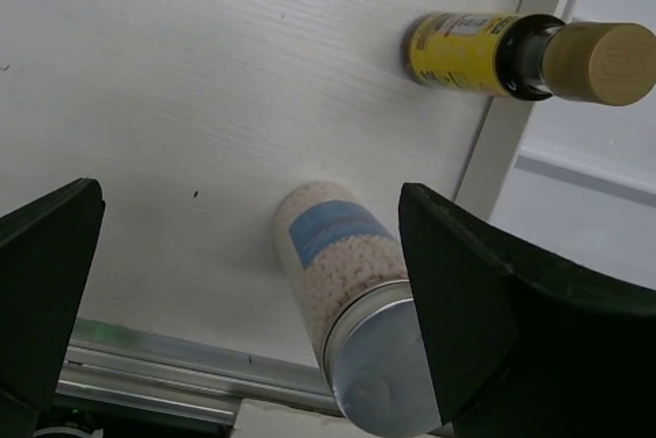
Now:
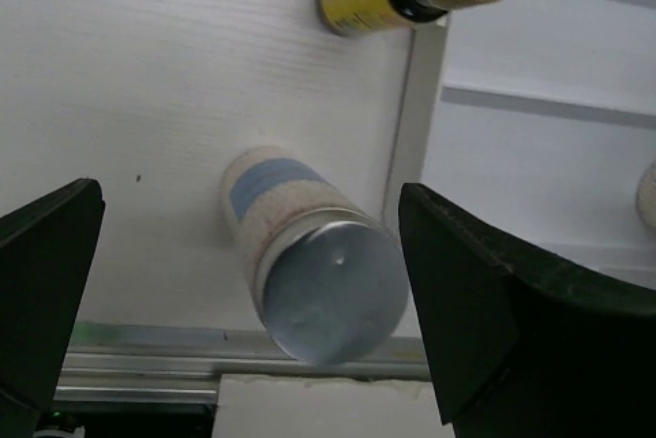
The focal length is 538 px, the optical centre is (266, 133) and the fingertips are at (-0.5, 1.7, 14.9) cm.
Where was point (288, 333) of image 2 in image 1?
[351, 398]
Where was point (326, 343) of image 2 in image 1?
[387, 413]
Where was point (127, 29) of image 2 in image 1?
[210, 45]
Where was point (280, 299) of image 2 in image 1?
[349, 363]
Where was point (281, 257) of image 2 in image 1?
[360, 326]
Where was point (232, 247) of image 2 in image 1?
[281, 276]
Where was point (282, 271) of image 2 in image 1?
[356, 338]
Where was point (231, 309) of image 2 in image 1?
[274, 339]
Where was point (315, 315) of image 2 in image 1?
[381, 385]
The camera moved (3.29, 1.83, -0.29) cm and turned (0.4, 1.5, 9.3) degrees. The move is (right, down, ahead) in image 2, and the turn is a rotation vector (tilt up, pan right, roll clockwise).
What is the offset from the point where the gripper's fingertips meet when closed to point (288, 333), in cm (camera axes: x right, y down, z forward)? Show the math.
In image 1: (351, 398)
Lens distortion: small
Corrected for the turn = (351, 398) rotated by (-0.4, -1.5, -9.3) degrees = (379, 385)
Shift in x = 379 − 288 = 91 px
Pixels from centre = 379 − 266 = 113 px
Depth = (focal length × move right − pixels from centre × move ahead) / shift = (538 × 3.29 − 113 × (-0.29)) / 91 = (1770.02 − (-32.77)) / 91 = 1802.79 / 91 = 19.8 cm
Right of the camera = (x − centre x) × depth / focal length = (288 − 266) × 19.8 / 538 = 0.8 cm
Down from the camera = (y − centre y) × depth / focal length = (333 − 133) × 19.8 / 538 = 7.4 cm
From the fingertips = (right, down, depth) − fingertips = (0.8, 7.4, 19.8) − (-0.5, 1.7, 14.9) = (1.3, 5.7, 4.9) cm
Would the fingertips close on that exact spot? no
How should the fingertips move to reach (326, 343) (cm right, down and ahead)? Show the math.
In image 1: (387, 413)
Lens distortion: small
Corrected for the turn = (387, 413) rotated by (-0.4, -1.5, -9.3) degrees = (416, 394)
Shift in x = 416 − 326 = 90 px
Pixels from centre = 416 − 266 = 150 px
Depth = (focal length × move right − pixels from centre × move ahead) / shift = (538 × 3.29 − 150 × (-0.29)) / 90 = (1770.02 − (-43.5)) / 90 = 1813.52 / 90 = 20.2 cm
Right of the camera = (x − centre x) × depth / focal length = (326 − 266) × 20.2 / 538 = 2.3 cm
Down from the camera = (y − centre y) × depth / focal length = (343 − 133) × 20.2 / 538 = 7.9 cm
From the fingertips = (right, down, depth) − fingertips = (2.3, 7.9, 20.2) − (-0.5, 1.7, 14.9) = (2.8, 6.2, 5.3) cm
Would the fingertips close on that exact spot? no
